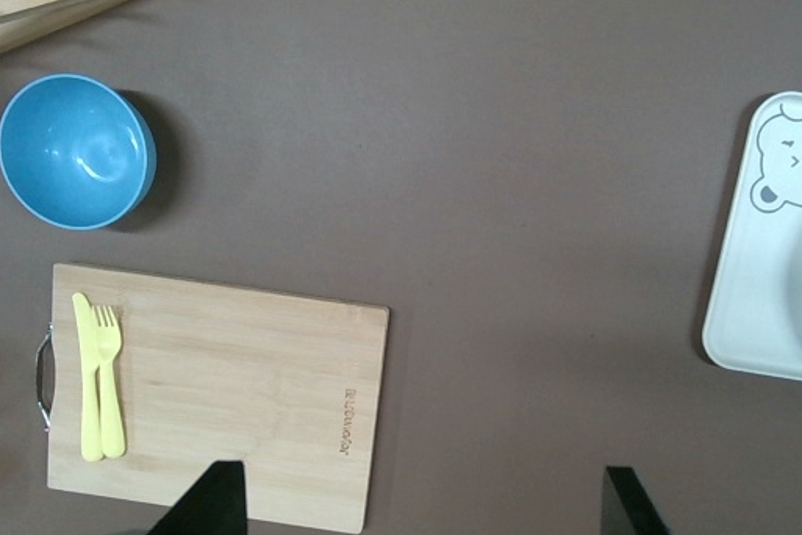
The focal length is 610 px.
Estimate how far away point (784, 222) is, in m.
0.576
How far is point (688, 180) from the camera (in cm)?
57.5
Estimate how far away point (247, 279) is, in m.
0.596
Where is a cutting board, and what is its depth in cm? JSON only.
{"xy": [258, 377], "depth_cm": 59.7}
